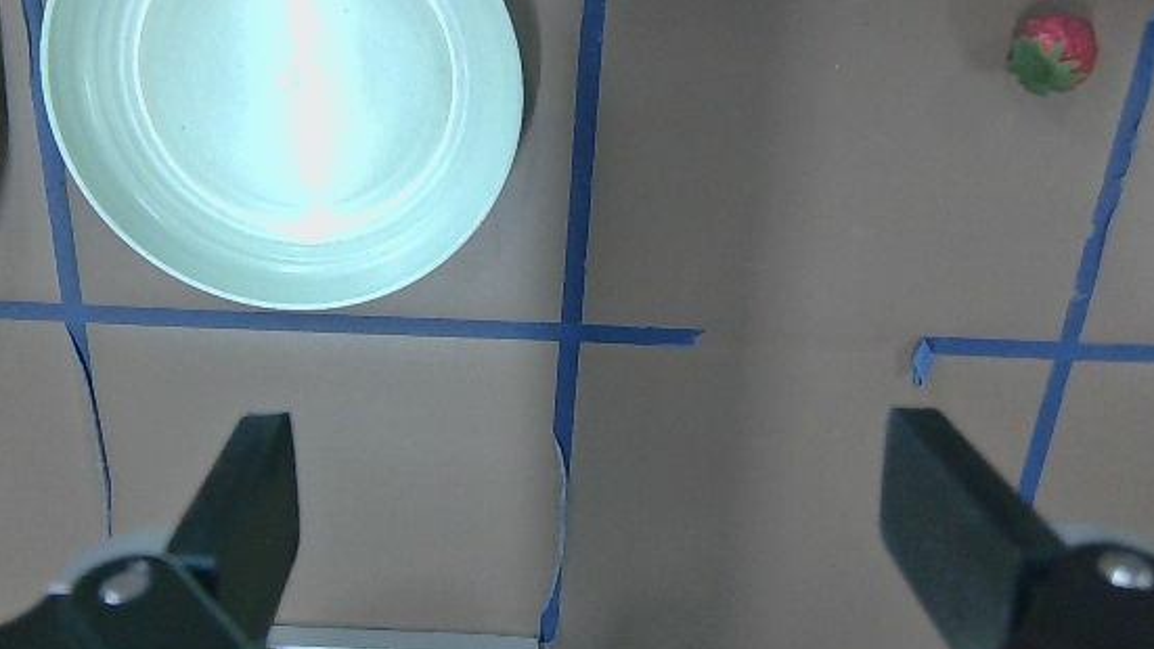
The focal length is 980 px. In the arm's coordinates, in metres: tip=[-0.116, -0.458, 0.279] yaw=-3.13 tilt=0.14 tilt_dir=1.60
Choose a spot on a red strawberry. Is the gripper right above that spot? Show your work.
Red strawberry: pixel (1052, 57)
Going straight down, the gripper lands at: (554, 68)
Gap right in the picture ≈ 0.199 m
Gap up in the picture ≈ 0.008 m
Picture right, in the arm's axes = (cos(yaw), sin(yaw)) = (cos(-3.13), sin(-3.13)) = (-1.000, -0.012)
Picture up, in the arm's axes = (-sin(yaw), cos(yaw)) = (0.012, -1.000)
Move = gap right × picture right + gap up × picture up = 0.199 × (-1.000, -0.012) + 0.008 × (0.012, -1.000) = (-0.199, -0.010) m
Target = tip + move = (-0.116, -0.458) + (-0.199, -0.010) = (-0.315, -0.468) m
Length of the move = √((-0.199)² + (-0.010)²) = 0.199 m
Lined up (within 0.02 m)? 0.199 ≥ 0.02, so no
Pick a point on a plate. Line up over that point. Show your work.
Plate: pixel (283, 84)
Going straight down, the gripper lands at: (554, 68)
Gap right in the picture ≈ -0.116 m
Gap up in the picture ≈ -0.005 m
Picture right, in the arm's axes = (cos(yaw), sin(yaw)) = (cos(-3.13), sin(-3.13)) = (-1.000, -0.012)
Picture up, in the arm's axes = (-sin(yaw), cos(yaw)) = (0.012, -1.000)
Move = gap right × picture right + gap up × picture up = -0.116 × (-1.000, -0.012) + (-0.005) × (0.012, -1.000) = (0.116, 0.006) m
Target = tip + move = (-0.116, -0.458) + (0.116, 0.006) = (0.000, -0.452) m
Length of the move = √(0.116² + 0.006²) = 0.116 m
Lined up before the move (within 0.02 m)? 0.116 ≥ 0.02, so no
